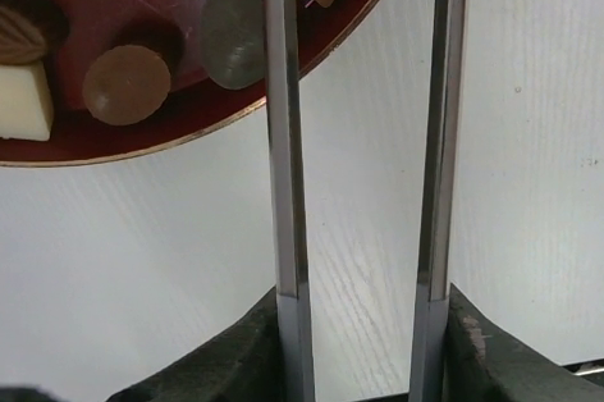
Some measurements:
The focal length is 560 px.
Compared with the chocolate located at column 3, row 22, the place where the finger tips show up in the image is lower.
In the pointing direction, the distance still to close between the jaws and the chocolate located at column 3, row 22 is 7.9 cm.
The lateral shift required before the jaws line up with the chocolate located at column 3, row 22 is 11.6 cm to the left.
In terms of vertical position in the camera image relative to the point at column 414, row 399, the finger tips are further up.
